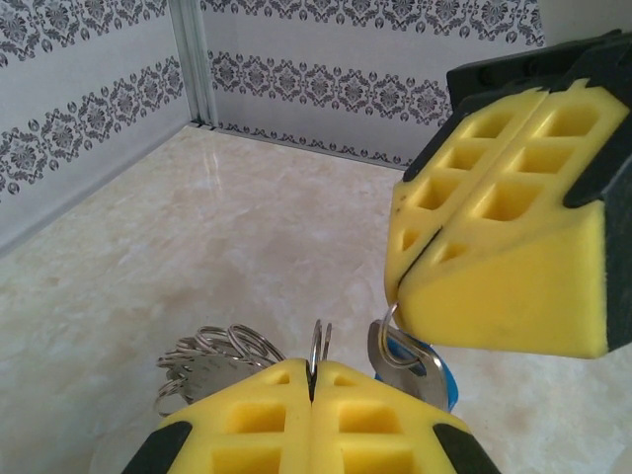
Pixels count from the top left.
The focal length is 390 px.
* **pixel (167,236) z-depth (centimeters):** 47.1
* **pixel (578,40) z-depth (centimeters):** 11.0
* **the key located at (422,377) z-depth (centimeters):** 9.3
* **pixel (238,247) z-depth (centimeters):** 45.6
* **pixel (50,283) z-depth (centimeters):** 41.2
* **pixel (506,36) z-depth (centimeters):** 50.7
